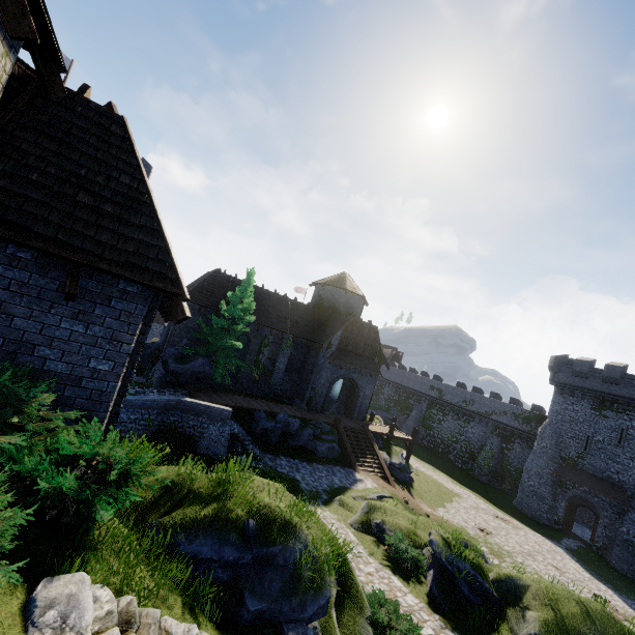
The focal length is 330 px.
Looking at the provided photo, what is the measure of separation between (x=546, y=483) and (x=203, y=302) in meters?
37.7

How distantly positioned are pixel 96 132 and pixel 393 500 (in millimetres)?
21108

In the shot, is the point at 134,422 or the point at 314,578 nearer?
the point at 314,578

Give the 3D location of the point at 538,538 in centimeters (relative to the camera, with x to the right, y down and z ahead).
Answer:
(1861, 1866, 2774)

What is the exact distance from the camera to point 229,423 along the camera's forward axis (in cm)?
1946

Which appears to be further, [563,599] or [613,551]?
[613,551]

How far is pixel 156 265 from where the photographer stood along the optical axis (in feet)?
19.6

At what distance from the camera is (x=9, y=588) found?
130 inches

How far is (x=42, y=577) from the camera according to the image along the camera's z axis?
3679 mm

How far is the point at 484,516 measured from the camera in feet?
93.7

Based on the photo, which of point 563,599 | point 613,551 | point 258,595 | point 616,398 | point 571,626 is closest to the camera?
point 258,595

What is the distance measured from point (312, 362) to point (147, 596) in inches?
1040

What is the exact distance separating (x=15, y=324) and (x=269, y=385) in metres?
25.2

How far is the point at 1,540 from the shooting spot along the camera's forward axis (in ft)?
10.3

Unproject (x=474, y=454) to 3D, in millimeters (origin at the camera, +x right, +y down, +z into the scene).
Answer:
(21193, 18477, 44391)

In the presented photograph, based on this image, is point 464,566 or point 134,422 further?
point 134,422

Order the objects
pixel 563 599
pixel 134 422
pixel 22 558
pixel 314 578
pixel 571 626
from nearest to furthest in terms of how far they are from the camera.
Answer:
pixel 22 558, pixel 314 578, pixel 571 626, pixel 563 599, pixel 134 422

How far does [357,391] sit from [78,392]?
26.9 metres

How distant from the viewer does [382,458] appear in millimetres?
26131

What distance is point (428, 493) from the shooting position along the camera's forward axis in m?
29.8

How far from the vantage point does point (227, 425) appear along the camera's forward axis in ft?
62.9

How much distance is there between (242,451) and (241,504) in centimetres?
1359

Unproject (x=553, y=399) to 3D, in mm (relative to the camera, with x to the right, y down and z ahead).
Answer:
(25746, 8971, 35914)
